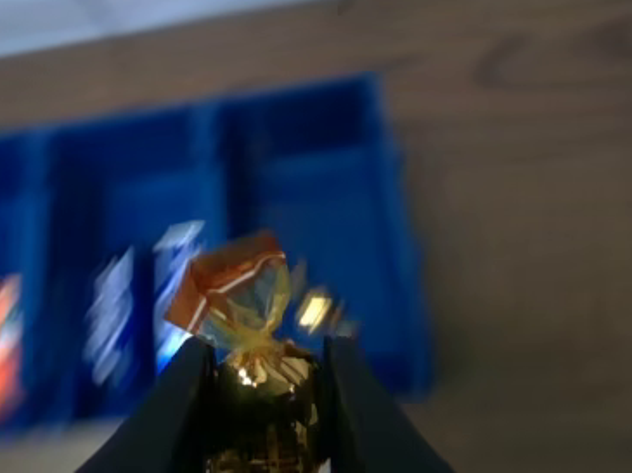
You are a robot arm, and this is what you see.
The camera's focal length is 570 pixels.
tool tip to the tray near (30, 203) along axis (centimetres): 19.3
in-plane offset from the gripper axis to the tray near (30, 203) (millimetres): left by 143, then down by 94
